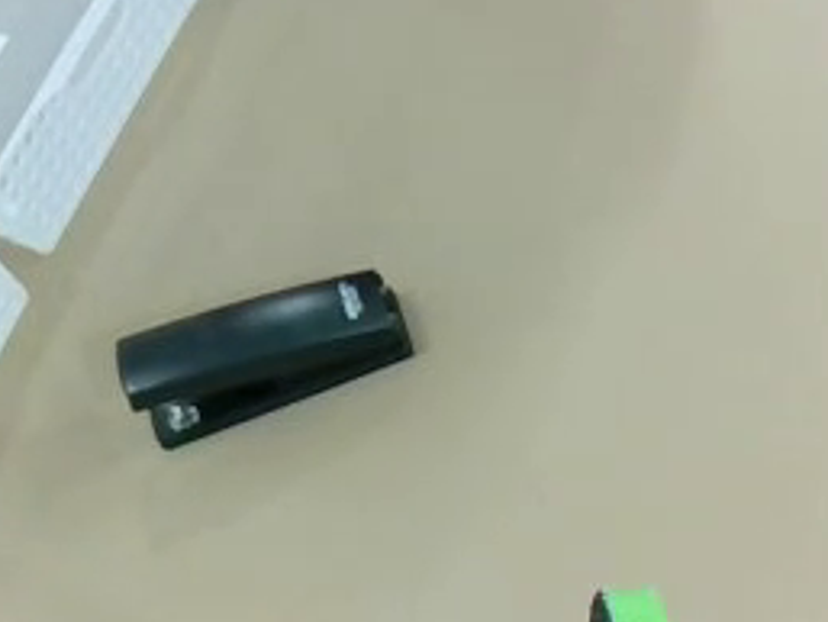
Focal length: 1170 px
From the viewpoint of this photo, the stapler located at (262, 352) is 18 in away.
